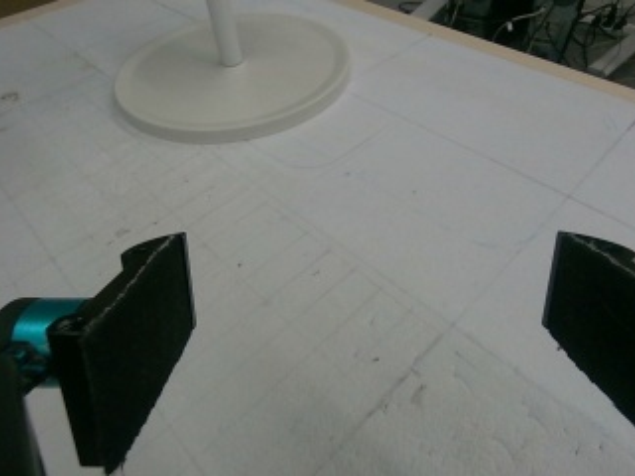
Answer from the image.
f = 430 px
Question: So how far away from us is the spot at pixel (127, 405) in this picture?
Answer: around 7.3 cm

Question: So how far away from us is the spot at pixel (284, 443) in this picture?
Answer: around 18.0 cm

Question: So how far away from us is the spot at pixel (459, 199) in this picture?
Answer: around 26.7 cm

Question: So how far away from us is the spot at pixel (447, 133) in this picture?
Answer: around 31.2 cm

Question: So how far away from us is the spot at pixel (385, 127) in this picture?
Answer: around 32.3 cm

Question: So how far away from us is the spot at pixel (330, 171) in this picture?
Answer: around 29.4 cm

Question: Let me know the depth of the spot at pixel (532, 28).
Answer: around 142.8 cm

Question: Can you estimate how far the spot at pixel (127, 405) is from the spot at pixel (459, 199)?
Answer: around 23.4 cm

